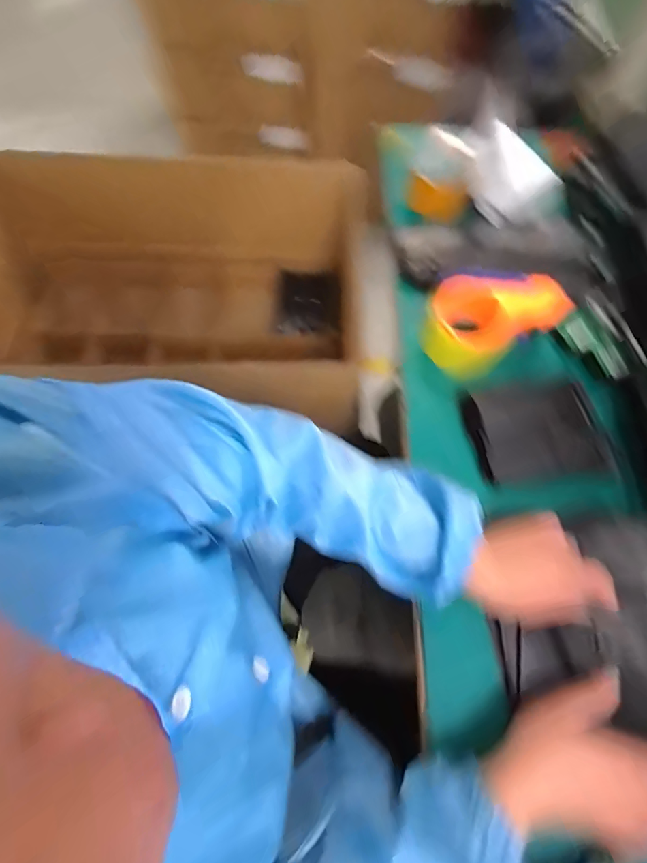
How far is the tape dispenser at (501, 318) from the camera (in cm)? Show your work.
Edge pixels: (423, 352), (545, 274)
Physical size ≈ 18.5 cm
Size in pixels = √((545 − 423)² + (352 − 274)²) = 145 px
Focal length ≈ 420 px
Depth = focal length × physical size / size in pixels = 420 × 18.5 / 145 = 53.6 cm
